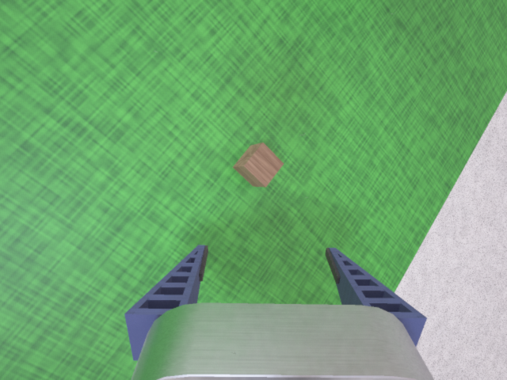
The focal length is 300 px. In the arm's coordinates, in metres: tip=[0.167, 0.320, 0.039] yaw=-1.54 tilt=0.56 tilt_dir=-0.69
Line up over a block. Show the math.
Block: pixel (258, 165)
Where the gripper would land: (232, 233)
Error right in the image ≈ 0.010 m
Error up in the image ≈ 0.054 m
Image right, in the arm's axes = (cos(yaw), sin(yaw)) = (cos(-1.54), sin(-1.54)) = (0.031, -1.000)
Image up, in the arm's axes = (-sin(yaw), cos(yaw)) = (1.000, 0.031)
Move = error right × image right + error up × image up = 0.010 × (0.031, -1.000) + 0.054 × (1.000, 0.031) = (0.054, -0.008) m
Target = tip + move = (0.167, 0.320) + (0.054, -0.008) = (0.221, 0.312) m
Length of the move = √(0.054² + (-0.008)²) = 0.055 m
Already lined up (within 0.02 m)? 0.055 ≥ 0.02, so no
